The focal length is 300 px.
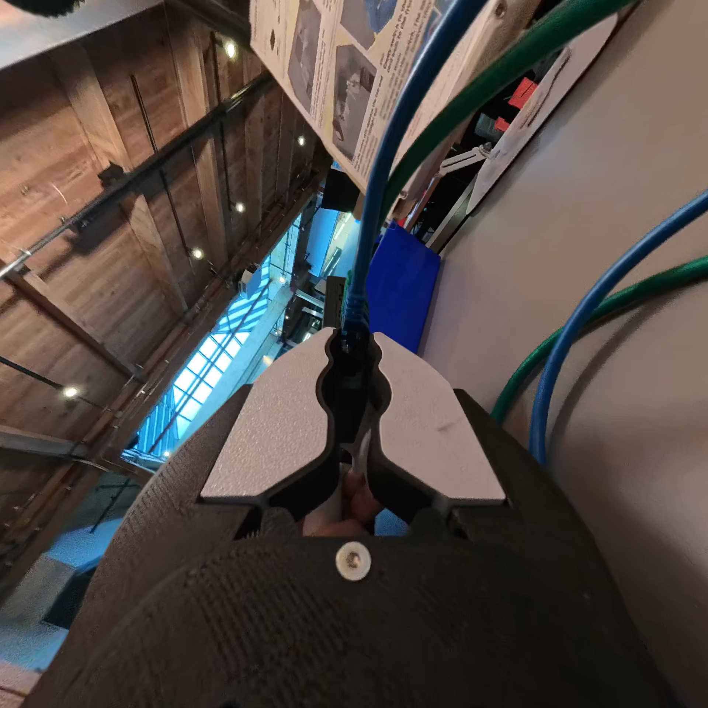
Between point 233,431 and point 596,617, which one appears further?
point 233,431

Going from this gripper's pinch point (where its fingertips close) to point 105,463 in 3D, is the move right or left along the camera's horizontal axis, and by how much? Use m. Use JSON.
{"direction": "left", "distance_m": 3.613}

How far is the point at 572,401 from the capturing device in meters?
0.13

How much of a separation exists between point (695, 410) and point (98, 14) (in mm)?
2266

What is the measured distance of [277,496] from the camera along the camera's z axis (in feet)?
0.21

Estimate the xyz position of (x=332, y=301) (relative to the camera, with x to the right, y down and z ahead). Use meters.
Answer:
(-0.012, -0.029, 0.166)

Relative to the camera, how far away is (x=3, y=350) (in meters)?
2.79

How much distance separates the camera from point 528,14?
259 mm

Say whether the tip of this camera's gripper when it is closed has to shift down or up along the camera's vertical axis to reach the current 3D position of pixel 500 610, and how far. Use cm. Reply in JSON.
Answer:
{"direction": "down", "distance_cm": 4.7}

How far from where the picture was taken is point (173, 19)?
2687 mm

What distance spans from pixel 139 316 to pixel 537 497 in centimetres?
542.2

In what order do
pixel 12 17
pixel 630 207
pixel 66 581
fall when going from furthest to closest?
pixel 66 581 → pixel 12 17 → pixel 630 207

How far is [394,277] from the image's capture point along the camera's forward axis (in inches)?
16.48

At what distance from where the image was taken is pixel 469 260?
35.5 centimetres

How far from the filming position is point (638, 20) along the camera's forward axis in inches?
9.54

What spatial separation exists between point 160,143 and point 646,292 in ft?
14.97

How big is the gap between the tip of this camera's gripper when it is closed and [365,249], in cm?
5.0

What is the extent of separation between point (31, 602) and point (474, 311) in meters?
6.02

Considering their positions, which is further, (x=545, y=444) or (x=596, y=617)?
(x=545, y=444)

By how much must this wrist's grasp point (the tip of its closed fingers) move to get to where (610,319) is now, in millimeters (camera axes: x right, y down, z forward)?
(113, -7, -13)

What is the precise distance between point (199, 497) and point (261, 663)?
0.109ft

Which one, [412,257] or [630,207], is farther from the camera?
[412,257]

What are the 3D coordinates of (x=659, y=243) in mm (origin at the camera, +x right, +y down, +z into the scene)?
(115, -42, 112)

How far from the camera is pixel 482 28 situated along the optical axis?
10.59 inches

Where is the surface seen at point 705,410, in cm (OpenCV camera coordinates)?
(10.2, 1.7, 8.6)

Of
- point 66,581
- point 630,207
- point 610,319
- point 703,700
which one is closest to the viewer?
point 703,700

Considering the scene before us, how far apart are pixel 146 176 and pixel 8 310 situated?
172.0 centimetres
